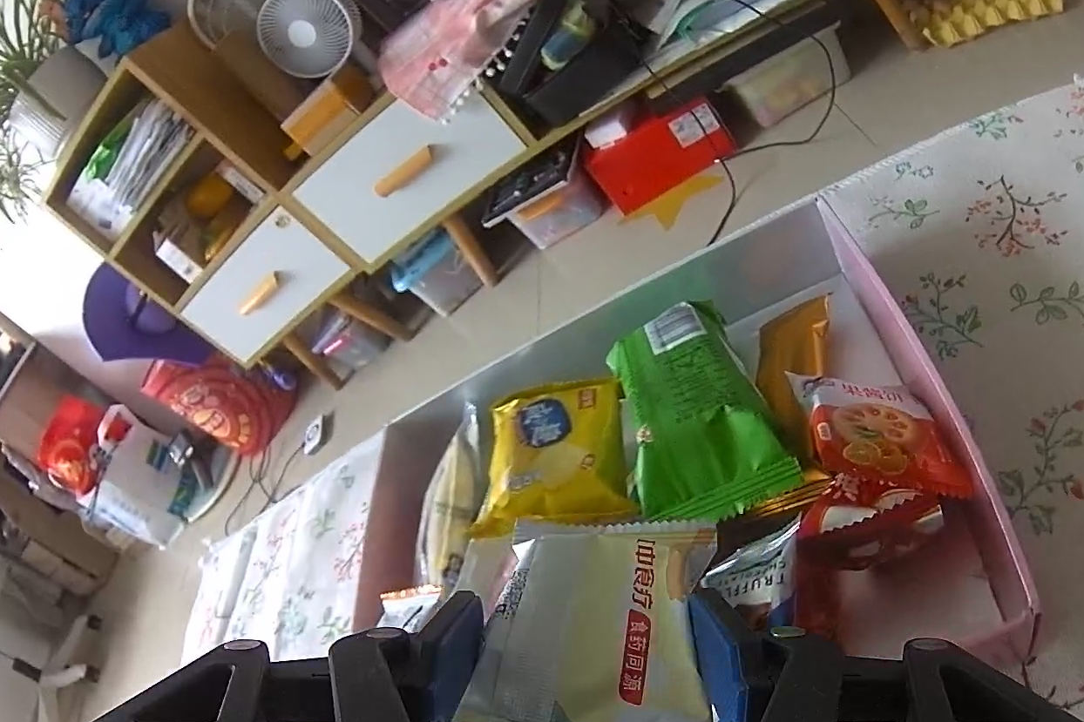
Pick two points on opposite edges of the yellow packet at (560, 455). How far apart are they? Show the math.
Real size ≈ 5.3 cm
Edges: (489, 465), (622, 447)
Size in pixels = √((622 − 489)² + (465 − 447)²) = 134 px
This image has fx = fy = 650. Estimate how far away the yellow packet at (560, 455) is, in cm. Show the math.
Distance = focal length × real size / size in pixels = 650 × 5.3 / 134 = 25.7 cm
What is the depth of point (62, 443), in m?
1.343
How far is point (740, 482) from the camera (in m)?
0.206
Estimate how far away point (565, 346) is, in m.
0.306
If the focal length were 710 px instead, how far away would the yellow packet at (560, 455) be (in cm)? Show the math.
Distance = focal length × real size / size in pixels = 710 × 5.3 / 134 = 28.1 cm
